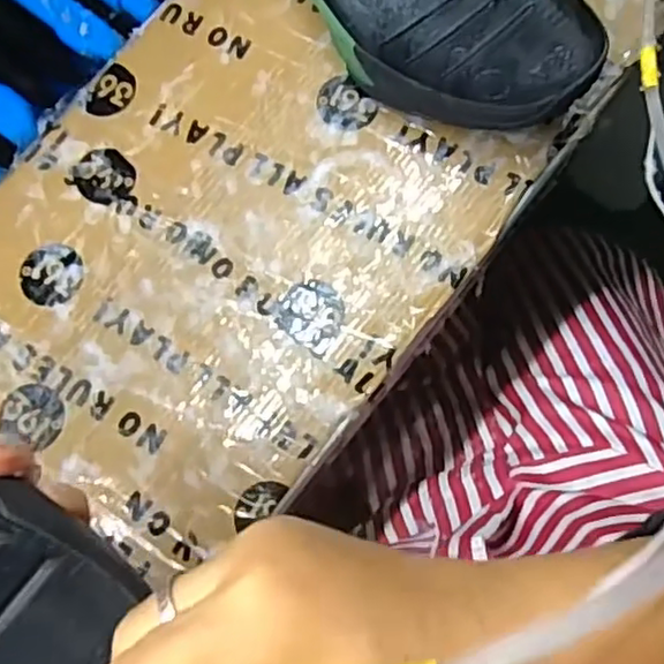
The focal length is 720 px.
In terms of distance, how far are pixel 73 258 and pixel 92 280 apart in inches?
0.68

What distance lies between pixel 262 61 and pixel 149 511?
0.247 metres

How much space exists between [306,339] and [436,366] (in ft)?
0.796

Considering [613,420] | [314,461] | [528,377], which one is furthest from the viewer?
[528,377]

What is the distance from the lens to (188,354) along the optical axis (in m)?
0.383

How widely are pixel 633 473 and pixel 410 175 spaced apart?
0.233 metres

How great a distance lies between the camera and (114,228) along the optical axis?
1.317 ft

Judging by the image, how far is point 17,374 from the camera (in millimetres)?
394

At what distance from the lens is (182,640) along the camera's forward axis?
6.79 inches

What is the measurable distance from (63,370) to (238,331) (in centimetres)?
9.3

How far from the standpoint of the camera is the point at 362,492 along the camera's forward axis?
1.783 ft

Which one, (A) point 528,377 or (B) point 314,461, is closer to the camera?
(B) point 314,461

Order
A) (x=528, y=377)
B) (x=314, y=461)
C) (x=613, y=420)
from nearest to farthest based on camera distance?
1. (x=314, y=461)
2. (x=613, y=420)
3. (x=528, y=377)

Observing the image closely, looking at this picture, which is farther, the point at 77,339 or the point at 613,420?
the point at 613,420

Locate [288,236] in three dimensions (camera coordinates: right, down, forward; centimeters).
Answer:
(-2.1, -5.1, 38.7)

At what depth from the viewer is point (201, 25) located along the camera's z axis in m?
0.414

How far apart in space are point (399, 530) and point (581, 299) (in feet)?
0.758

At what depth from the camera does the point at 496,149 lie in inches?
14.84

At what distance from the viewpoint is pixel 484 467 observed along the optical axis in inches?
18.56

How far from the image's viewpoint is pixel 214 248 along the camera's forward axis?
1.279 ft

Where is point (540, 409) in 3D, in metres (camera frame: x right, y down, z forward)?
(0.145, 0.053, 0.489)

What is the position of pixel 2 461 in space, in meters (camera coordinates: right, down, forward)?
(-0.097, 0.038, 0.228)
